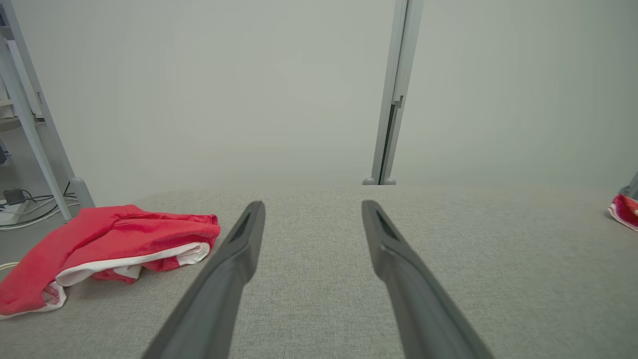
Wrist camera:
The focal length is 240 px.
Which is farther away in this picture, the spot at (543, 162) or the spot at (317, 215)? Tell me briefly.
The spot at (543, 162), by depth.
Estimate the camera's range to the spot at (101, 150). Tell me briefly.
Around 28.9 inches.
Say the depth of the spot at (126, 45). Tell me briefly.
Maybe 24.0 inches.
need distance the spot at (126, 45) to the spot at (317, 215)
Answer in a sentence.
My estimate is 27.3 inches.
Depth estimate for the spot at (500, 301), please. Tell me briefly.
Close to 9.4 inches.
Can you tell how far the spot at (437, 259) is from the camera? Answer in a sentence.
It's 11.4 inches away.
